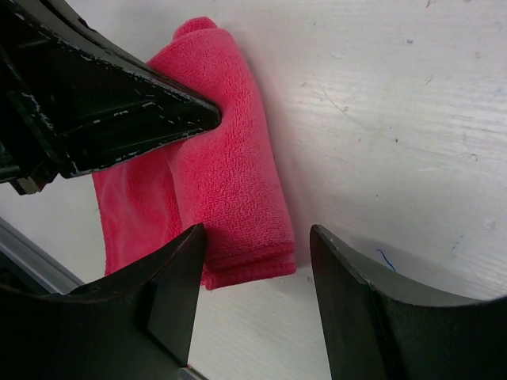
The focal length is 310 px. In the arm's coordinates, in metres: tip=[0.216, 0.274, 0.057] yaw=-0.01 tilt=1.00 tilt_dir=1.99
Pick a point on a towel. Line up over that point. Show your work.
Towel: pixel (214, 178)
Going straight down, the gripper lands at: (258, 232)
Gap right in the image ≈ -0.025 m
Gap up in the image ≈ 0.026 m
Image right, in the arm's axes = (cos(yaw), sin(yaw)) = (cos(-0.01), sin(-0.01)) = (1.000, -0.010)
Image up, in the arm's axes = (-sin(yaw), cos(yaw)) = (0.010, 1.000)
Move = gap right × image right + gap up × image up = -0.025 × (1.000, -0.010) + 0.026 × (0.010, 1.000) = (-0.025, 0.026) m
Goal = tip + move = (0.216, 0.274) + (-0.025, 0.026) = (0.191, 0.300) m
Length of the move = √((-0.025)² + 0.026²) = 0.036 m
Lined up before moving (within 0.02 m)? 0.036 ≥ 0.02, so no
